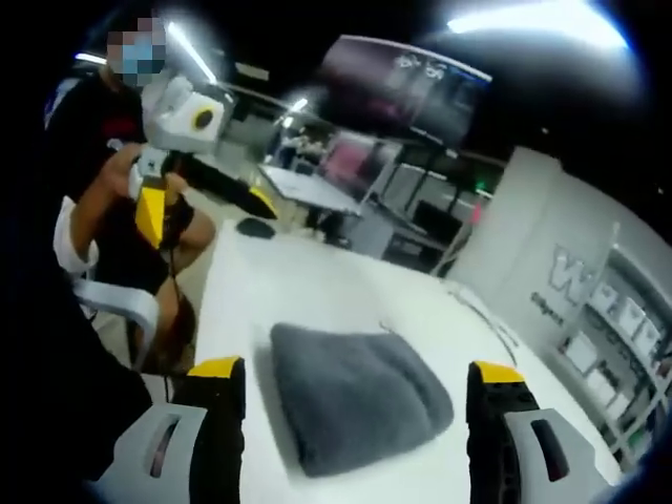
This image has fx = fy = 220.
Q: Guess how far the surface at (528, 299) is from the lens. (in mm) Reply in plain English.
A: Seen from the camera, the surface at (528, 299) lies at a depth of 1962 millimetres.
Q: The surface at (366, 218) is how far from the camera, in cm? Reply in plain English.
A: The surface at (366, 218) appears at a camera distance of 254.5 centimetres.
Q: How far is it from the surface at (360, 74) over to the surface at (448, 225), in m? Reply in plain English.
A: The distance from the surface at (360, 74) to the surface at (448, 225) is 2.743 metres.
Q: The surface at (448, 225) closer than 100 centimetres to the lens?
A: no
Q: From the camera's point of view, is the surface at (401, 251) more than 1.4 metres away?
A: yes
